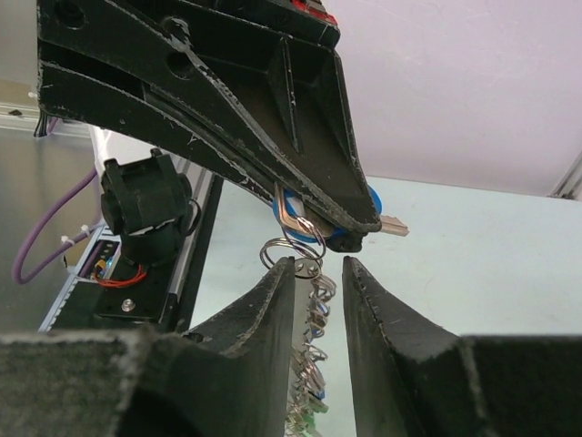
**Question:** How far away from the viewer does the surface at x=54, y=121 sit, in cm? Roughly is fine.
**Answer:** 72 cm

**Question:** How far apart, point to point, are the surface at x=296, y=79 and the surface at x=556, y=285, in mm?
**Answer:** 588 mm

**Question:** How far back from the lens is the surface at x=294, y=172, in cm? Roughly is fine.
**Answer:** 13 cm

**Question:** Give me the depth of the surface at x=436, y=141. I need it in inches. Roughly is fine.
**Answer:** 29 in

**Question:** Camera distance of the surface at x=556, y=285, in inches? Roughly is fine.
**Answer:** 22 in

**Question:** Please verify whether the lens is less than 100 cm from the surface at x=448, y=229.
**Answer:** Yes

